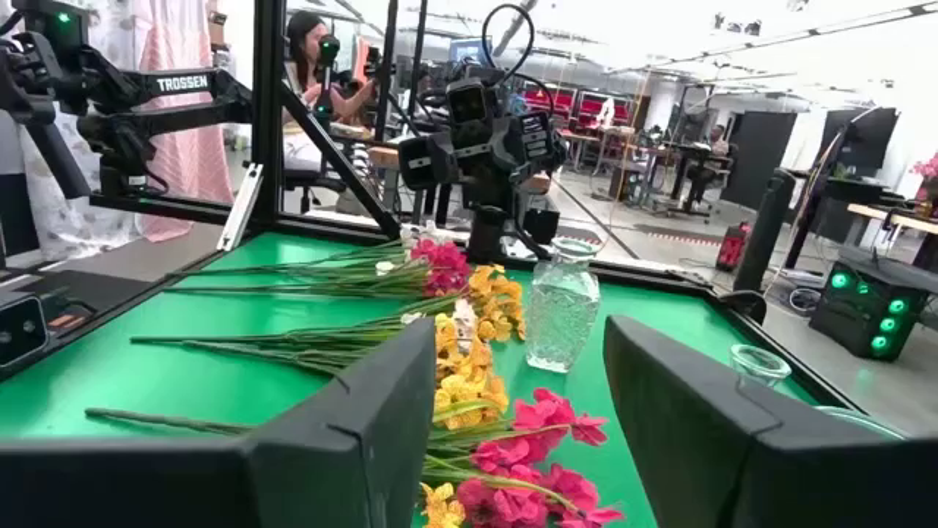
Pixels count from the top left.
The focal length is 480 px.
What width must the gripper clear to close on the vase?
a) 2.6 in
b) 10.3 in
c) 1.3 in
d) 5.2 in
a
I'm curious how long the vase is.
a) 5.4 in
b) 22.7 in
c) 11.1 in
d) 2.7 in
a
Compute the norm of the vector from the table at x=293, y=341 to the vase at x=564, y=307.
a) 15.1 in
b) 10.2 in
b
